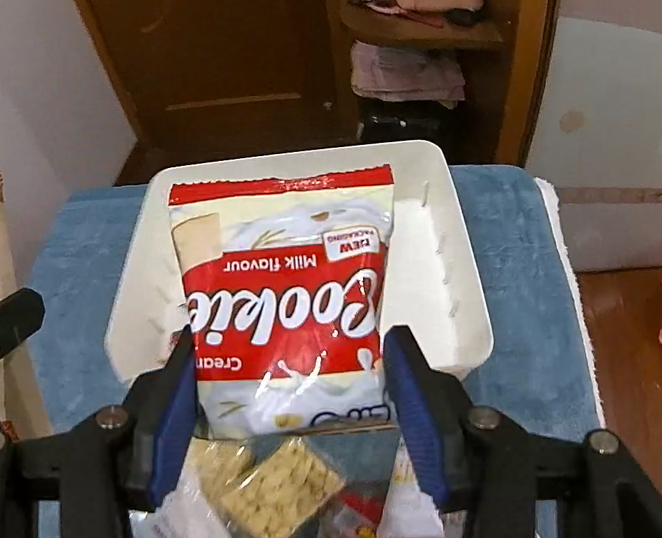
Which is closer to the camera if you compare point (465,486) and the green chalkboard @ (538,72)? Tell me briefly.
I don't see a green chalkboard.
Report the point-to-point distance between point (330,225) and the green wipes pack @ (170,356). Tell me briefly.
This photo doesn't show any green wipes pack.
